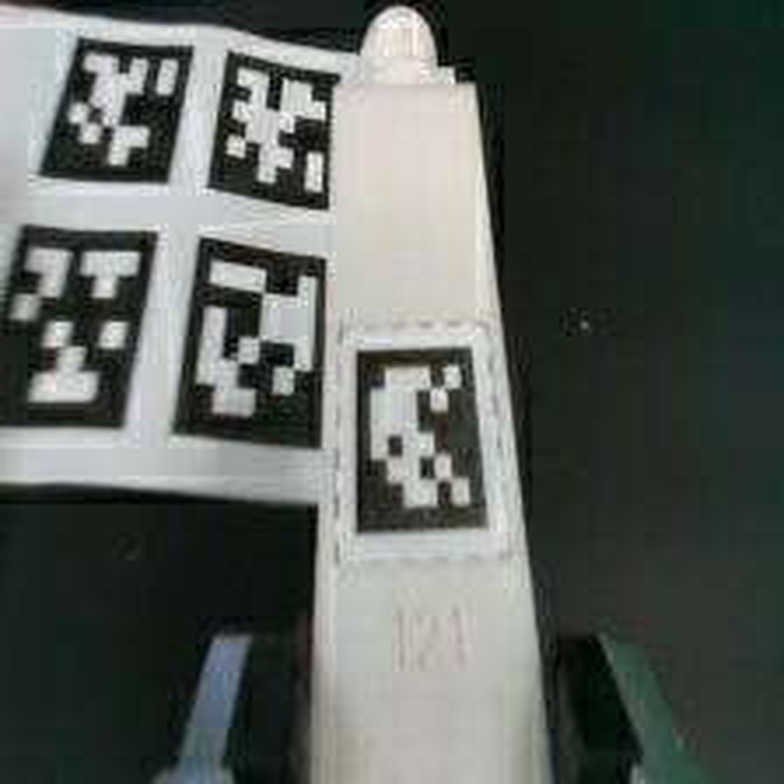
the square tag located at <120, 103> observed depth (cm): 22.2
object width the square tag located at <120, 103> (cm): 4.4
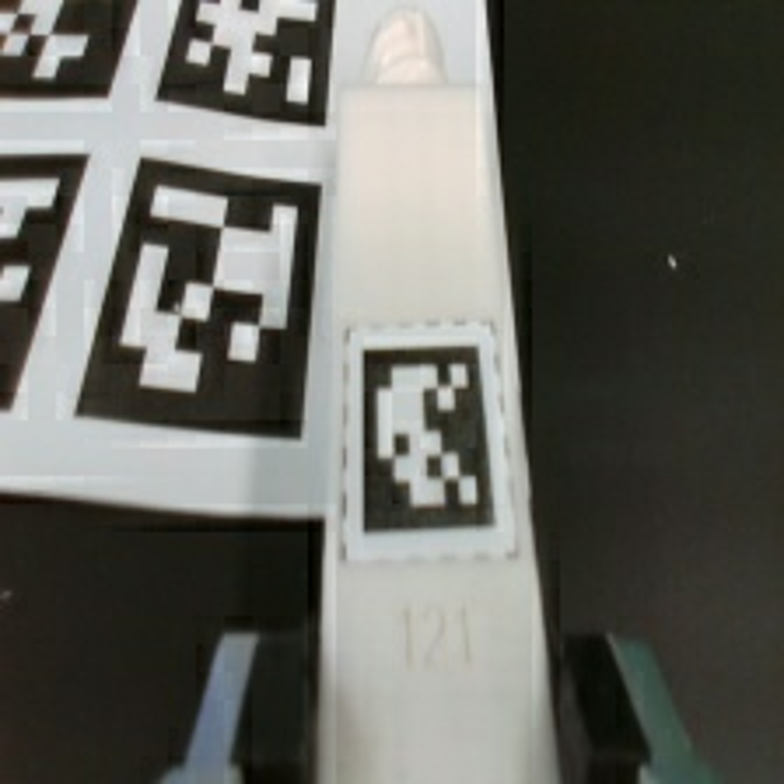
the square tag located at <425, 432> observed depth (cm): 8.6
